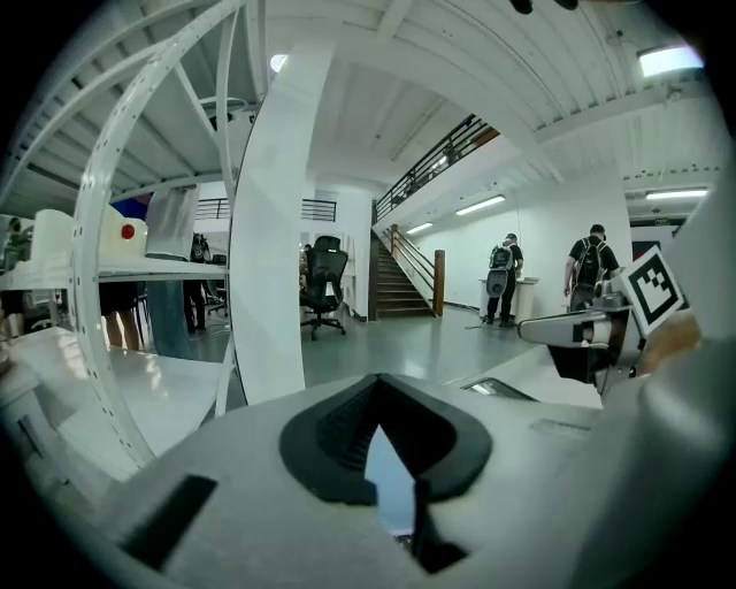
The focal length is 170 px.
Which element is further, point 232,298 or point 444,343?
point 444,343

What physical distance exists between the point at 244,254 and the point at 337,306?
1.49m

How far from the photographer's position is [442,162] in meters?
2.66

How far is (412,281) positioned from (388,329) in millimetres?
1891

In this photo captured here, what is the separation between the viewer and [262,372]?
553mm

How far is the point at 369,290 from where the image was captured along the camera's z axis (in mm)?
2641

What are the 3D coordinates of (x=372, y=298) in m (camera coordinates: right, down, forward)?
(-0.011, 0.121, 2.684)

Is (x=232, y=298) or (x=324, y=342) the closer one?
(x=232, y=298)

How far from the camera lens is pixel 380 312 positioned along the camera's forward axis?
108.39 inches

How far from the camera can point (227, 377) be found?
0.48m

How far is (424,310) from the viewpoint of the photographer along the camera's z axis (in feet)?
9.88

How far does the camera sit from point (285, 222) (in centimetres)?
57.0

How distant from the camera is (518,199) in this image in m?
2.36

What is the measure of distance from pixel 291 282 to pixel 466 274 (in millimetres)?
3847

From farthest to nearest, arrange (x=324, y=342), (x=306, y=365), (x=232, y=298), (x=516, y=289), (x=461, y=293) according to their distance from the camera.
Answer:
1. (x=461, y=293)
2. (x=516, y=289)
3. (x=324, y=342)
4. (x=306, y=365)
5. (x=232, y=298)

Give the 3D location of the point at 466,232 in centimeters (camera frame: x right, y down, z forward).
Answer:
(208.8, -129.3, 350.4)

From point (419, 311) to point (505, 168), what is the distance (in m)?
2.64
